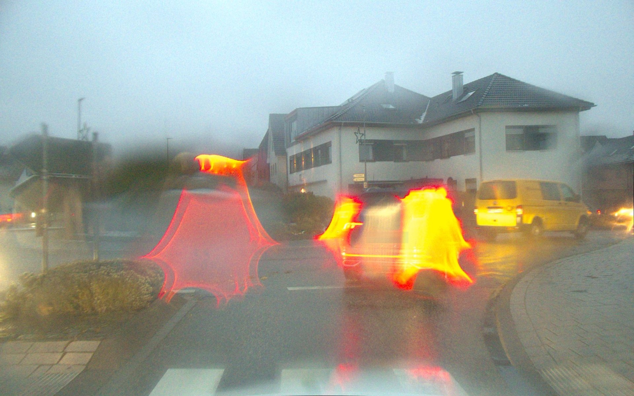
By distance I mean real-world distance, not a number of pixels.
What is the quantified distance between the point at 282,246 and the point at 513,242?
7.22 m

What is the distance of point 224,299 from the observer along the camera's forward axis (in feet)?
26.1

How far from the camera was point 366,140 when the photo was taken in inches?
1694

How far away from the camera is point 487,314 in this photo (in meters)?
7.16

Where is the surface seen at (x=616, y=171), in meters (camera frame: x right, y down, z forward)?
(34.81, -2.63, 63.17)

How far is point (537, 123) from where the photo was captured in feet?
123

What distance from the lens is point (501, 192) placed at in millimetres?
16860

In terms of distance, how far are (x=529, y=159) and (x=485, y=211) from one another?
874 inches

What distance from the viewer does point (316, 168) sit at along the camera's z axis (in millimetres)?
46997

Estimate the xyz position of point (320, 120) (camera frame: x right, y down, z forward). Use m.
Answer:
(-0.19, -6.92, 51.98)

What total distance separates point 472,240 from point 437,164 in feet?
84.9

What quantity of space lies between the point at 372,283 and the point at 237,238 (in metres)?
8.94

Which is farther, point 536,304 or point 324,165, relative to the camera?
point 324,165

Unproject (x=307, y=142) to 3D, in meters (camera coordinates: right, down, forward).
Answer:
(-1.37, -4.59, 49.40)

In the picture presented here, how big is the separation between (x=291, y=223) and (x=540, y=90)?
90.0ft

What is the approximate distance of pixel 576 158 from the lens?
37.6m

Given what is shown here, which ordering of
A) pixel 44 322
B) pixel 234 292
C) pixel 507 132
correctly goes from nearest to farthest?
pixel 44 322
pixel 234 292
pixel 507 132

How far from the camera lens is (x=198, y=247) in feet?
50.0

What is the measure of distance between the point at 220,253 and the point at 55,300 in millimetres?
7795

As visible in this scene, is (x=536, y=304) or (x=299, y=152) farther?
(x=299, y=152)

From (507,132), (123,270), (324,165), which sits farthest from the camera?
(324,165)

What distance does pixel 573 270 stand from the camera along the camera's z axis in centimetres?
944

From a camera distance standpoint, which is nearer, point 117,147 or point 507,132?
point 117,147
